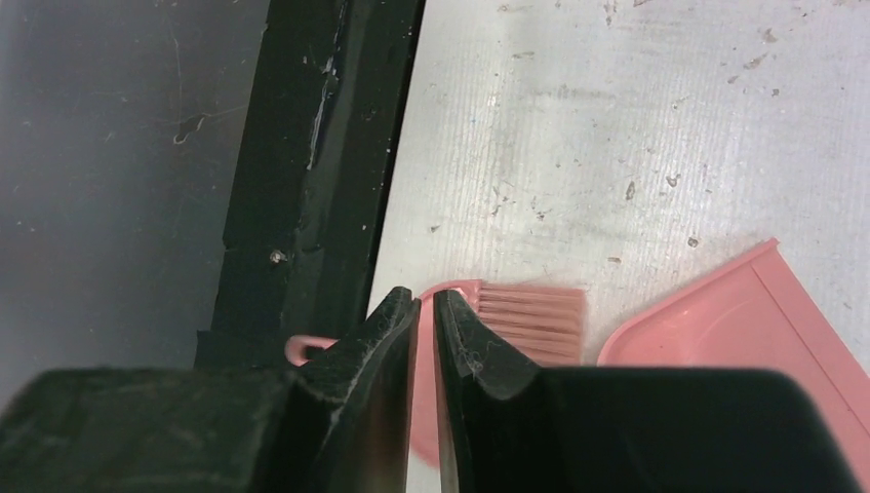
[request] Could you tell me how far to the left or right the pink plastic dustpan is from the fingers? Answer in inches. Number only. Count right as positive.
[reply] 6.8
[request] How far are you from the pink brush at (532, 313)? Measure from the fingertips. Answer in inches. Number only.
[reply] 5.8
[request] Compute the distance along the gripper's forward axis from the finger tips to the pink plastic dustpan. Answer in inches. Number only.
[reply] 1.6
